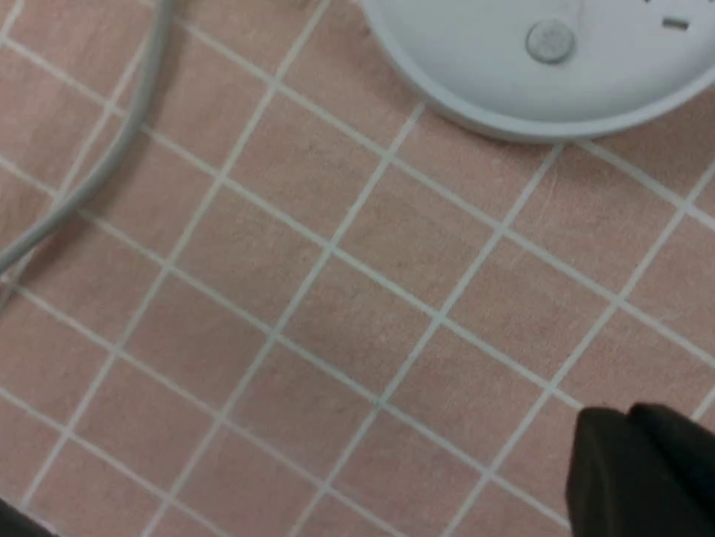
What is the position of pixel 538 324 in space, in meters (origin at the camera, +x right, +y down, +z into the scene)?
(0.066, 0.020, 0.247)

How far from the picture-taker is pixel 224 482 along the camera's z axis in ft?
0.866

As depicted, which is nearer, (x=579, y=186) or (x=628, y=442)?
(x=628, y=442)

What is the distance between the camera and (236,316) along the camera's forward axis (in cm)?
25.4

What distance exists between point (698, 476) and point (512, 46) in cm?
14.8

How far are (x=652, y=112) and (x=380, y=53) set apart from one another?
9.1cm

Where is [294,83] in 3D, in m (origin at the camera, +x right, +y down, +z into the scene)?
(-0.022, -0.065, 0.239)

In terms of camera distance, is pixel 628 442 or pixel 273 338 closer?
pixel 628 442

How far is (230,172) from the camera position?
0.246 m

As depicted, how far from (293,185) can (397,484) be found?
0.120 meters

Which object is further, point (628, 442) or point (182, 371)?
point (182, 371)

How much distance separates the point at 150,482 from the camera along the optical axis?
26.6cm

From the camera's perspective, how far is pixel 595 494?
4.06 inches

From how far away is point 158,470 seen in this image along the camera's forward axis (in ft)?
0.870

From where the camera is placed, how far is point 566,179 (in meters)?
0.238

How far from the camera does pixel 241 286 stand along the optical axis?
252mm

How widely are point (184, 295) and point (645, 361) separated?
0.172 m

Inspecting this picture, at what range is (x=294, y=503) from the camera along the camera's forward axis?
26.3cm

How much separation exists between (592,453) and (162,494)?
205 millimetres

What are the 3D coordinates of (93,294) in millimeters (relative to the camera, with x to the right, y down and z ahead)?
(-100, 10, 257)

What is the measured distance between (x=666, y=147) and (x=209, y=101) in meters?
0.161
